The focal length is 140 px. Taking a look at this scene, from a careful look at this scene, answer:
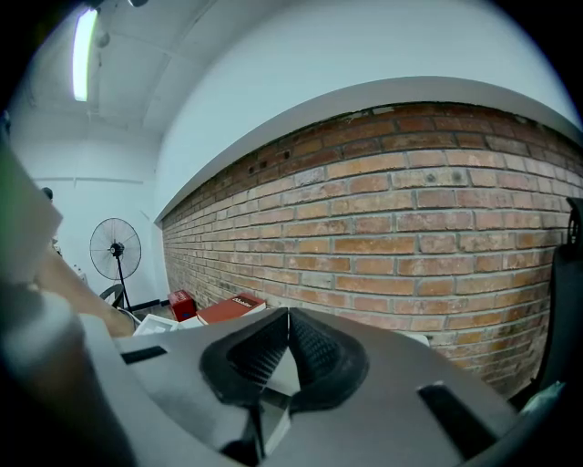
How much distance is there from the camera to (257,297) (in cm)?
58.0

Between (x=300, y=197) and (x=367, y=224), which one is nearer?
(x=367, y=224)

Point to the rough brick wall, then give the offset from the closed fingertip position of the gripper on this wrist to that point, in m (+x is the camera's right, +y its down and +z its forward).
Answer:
(410, 229), offset (0.314, -0.069, 0.185)

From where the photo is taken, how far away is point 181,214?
1094mm

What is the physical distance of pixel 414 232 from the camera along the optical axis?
0.937 ft

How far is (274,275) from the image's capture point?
528 millimetres

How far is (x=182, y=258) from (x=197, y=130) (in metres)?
1.114

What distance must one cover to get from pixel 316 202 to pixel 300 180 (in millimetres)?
104

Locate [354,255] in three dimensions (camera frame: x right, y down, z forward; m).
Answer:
(0.181, 0.059, 0.374)

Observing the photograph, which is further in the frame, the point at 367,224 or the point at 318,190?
the point at 318,190

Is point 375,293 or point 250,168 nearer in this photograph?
point 375,293

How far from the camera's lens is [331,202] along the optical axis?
1.326 ft

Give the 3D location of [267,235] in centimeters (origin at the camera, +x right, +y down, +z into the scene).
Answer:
(-9.7, 0.1, 53.9)

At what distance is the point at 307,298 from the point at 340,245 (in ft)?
0.720

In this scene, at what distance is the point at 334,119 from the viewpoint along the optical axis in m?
0.371

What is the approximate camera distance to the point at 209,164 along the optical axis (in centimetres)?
54.8

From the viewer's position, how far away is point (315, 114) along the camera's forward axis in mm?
327

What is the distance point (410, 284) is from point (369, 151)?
1.270 feet
